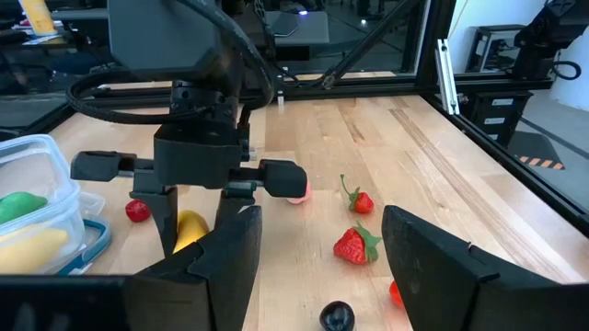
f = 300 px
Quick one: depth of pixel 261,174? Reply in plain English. Along the camera's viewing axis, pixel 261,174 is 0.26 m out.
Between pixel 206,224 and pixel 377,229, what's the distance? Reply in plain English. Taking depth into account, pixel 206,224 and pixel 377,229 are 0.18 m apart.
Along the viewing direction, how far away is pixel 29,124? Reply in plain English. Along the camera's viewing axis, pixel 29,124 is 0.49 m out.
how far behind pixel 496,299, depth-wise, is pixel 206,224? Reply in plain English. Pixel 206,224 sits deeper in the scene than pixel 496,299, by 0.24 m.
